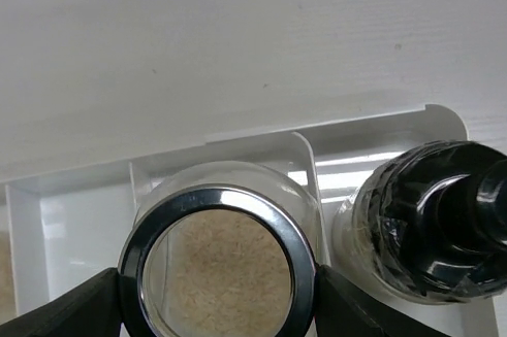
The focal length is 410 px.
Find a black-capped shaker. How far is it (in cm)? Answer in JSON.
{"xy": [448, 225], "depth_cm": 12.2}
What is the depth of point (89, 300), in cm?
11.3
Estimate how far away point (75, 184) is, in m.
0.266
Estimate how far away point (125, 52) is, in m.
0.278
